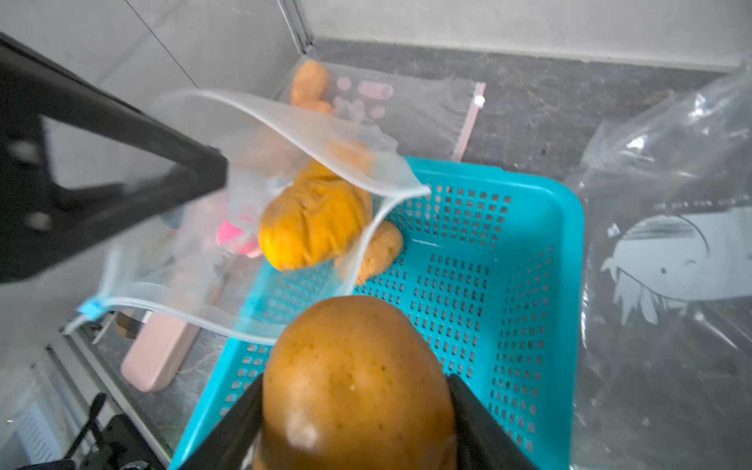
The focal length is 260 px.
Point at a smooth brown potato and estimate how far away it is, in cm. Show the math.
Pixel: (358, 373)
Endpoints: (263, 382), (447, 382)
Size in the image = 447 - 263 = 184 px
Real size ≈ 5.5 cm
Depth = focal length * real size / size in the image = 260 * 5.5 / 184 = 7.8 cm
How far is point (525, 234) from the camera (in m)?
0.250
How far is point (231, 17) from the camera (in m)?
0.510
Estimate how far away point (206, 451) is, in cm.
6.1
